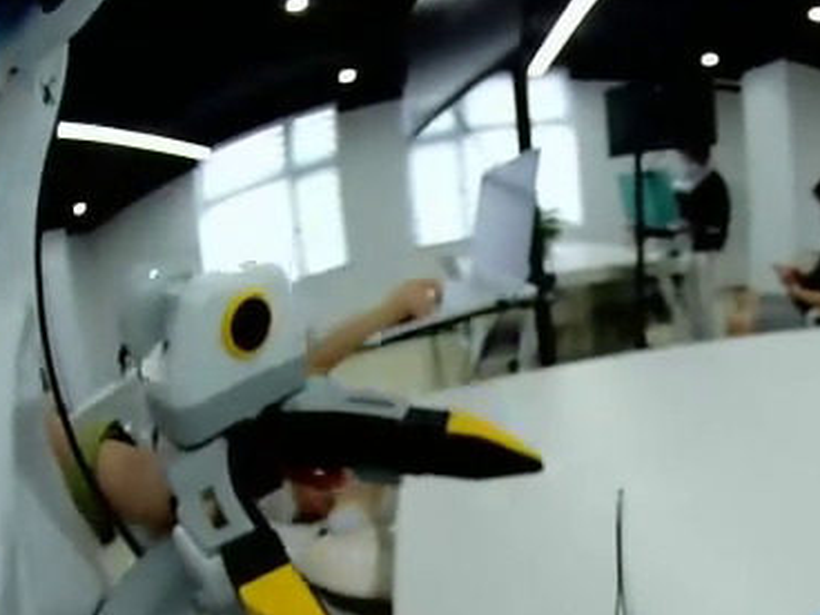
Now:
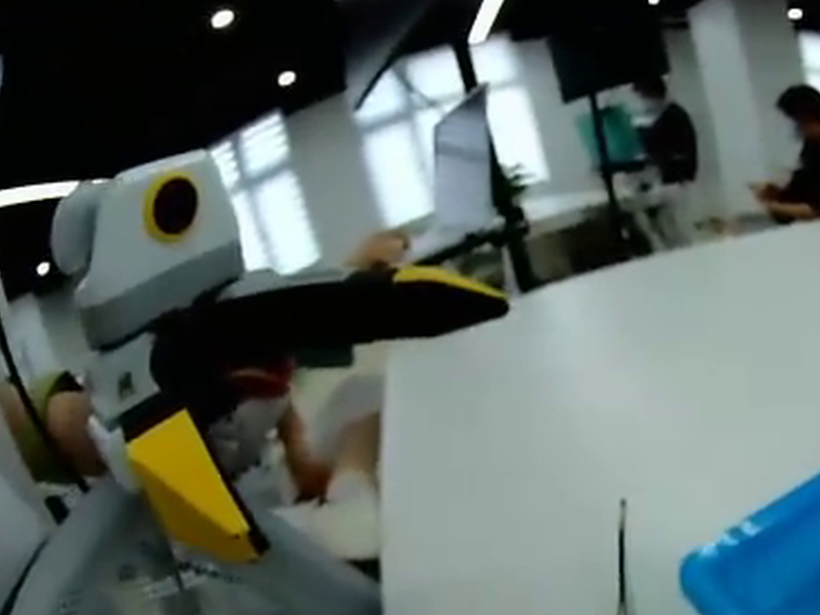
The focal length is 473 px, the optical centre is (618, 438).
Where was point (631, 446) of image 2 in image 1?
[625, 567]
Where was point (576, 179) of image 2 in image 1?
[609, 230]
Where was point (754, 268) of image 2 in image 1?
[765, 379]
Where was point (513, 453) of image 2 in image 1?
[520, 552]
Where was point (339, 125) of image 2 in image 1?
[389, 131]
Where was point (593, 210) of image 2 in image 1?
[621, 270]
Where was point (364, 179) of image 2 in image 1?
[404, 190]
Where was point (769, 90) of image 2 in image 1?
[809, 170]
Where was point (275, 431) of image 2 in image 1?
hidden
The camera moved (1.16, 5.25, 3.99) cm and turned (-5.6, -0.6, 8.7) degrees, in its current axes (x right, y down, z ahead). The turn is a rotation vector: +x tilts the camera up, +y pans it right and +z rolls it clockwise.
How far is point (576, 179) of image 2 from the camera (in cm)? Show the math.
In image 1: (609, 230)
Lens distortion: too large to triangulate
Depth by eye ≈ 350.9 cm
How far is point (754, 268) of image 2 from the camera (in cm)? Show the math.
In image 1: (765, 379)
Lens distortion: too large to triangulate
Depth by eye ≈ 58.9 cm
